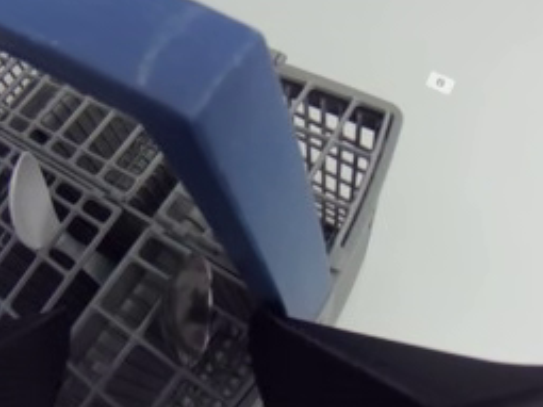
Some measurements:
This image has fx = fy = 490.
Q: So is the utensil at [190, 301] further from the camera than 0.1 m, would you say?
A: yes
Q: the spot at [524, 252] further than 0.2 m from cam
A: yes
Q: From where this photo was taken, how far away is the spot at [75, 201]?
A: 0.158 m
